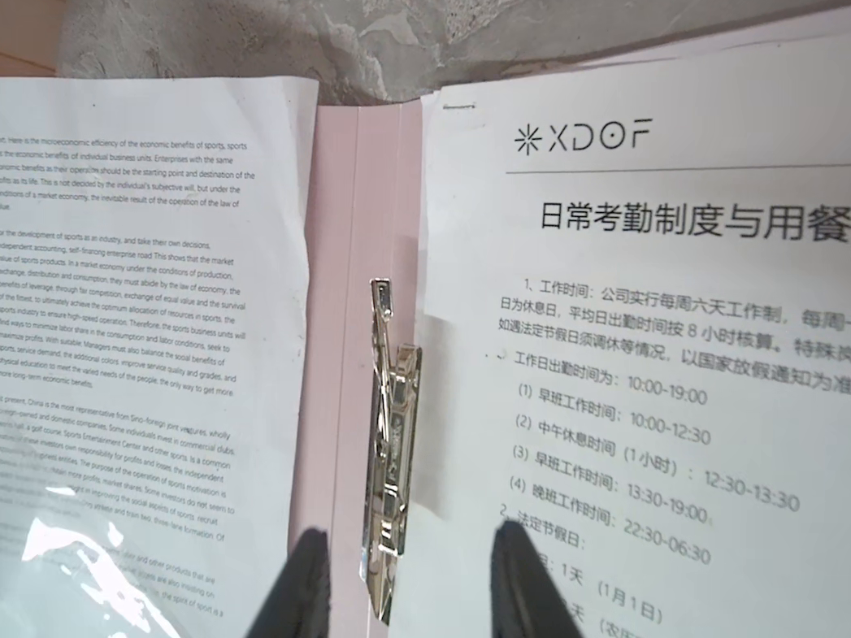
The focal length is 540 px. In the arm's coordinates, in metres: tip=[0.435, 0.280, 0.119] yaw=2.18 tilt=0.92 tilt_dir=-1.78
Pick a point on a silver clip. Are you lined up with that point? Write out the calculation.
Silver clip: pixel (394, 396)
Where the gripper would land if it went straight down: (604, 459)
Error right in the image ≈ -0.077 m
Error up in the image ≈ 0.014 m
Image right, in the arm's axes = (cos(yaw), sin(yaw)) = (cos(2.18), sin(2.18)) = (-0.572, 0.820)
Image up, in the arm's axes = (-sin(yaw), cos(yaw)) = (-0.820, -0.572)
Move = error right × image right + error up × image up = -0.077 × (-0.572, 0.820) + 0.014 × (-0.820, -0.572) = (0.033, -0.071) m
New position = tip + move = (0.435, 0.280) + (0.033, -0.071) = (0.468, 0.209) m
Distance to move = √(0.033² + (-0.071)²) = 0.078 m
Lined up (within 0.02 m)? 0.078 ≥ 0.02, so no
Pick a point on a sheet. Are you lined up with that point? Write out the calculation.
Sheet: pixel (128, 274)
Where the gripper would land if it went straight down: (604, 459)
Error right in the image ≈ -0.208 m
Error up in the image ≈ 0.064 m
Image right, in the arm's axes = (cos(yaw), sin(yaw)) = (cos(2.18), sin(2.18)) = (-0.572, 0.820)
Image up, in the arm's axes = (-sin(yaw), cos(yaw)) = (-0.820, -0.572)
Move = error right × image right + error up × image up = -0.208 × (-0.572, 0.820) + 0.064 × (-0.820, -0.572) = (0.066, -0.207) m
New position = tip + move = (0.435, 0.280) + (0.066, -0.207) = (0.501, 0.073) m
Distance to move = √(0.066² + (-0.207)²) = 0.217 m
Lined up (within 0.02 m)? 0.217 ≥ 0.02, so no
